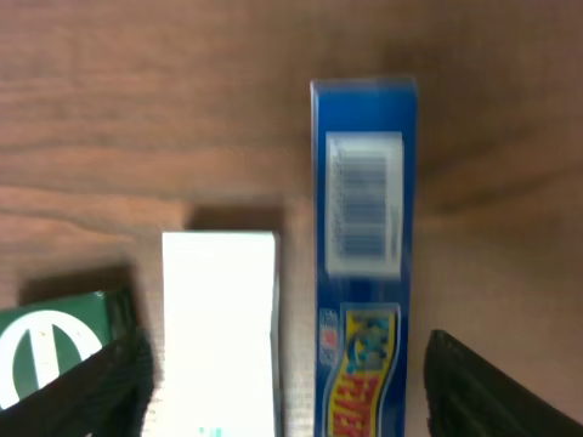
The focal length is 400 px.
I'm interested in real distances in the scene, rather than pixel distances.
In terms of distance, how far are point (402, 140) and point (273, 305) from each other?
0.353ft

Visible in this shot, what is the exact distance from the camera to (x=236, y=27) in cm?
20.5

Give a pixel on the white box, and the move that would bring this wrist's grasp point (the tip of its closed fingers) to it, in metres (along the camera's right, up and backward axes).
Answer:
(221,328), offset (-0.030, -0.014, -0.080)

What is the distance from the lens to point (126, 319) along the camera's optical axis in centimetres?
19.8

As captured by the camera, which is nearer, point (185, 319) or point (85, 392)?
point (85, 392)

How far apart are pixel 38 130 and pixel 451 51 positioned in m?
0.221

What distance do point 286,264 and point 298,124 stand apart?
7.2cm

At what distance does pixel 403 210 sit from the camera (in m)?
0.098

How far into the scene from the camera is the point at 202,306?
0.576 feet

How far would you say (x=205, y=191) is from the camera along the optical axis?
0.204m

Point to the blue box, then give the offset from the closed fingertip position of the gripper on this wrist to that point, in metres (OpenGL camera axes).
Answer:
(364,243), offset (0.019, 0.028, -0.002)

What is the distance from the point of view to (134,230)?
0.674 feet

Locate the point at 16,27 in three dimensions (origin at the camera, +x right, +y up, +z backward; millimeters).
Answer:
(-150, 105, -211)

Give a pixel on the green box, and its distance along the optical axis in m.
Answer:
[56, 352], 0.179 m

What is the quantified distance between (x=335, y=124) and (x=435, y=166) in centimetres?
11.6

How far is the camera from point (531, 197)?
196mm

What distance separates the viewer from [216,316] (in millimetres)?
175

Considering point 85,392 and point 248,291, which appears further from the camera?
point 248,291

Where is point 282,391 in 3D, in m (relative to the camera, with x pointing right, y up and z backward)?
(-0.005, -0.088, -0.200)

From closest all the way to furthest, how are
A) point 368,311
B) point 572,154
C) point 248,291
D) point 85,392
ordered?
1. point 85,392
2. point 368,311
3. point 248,291
4. point 572,154
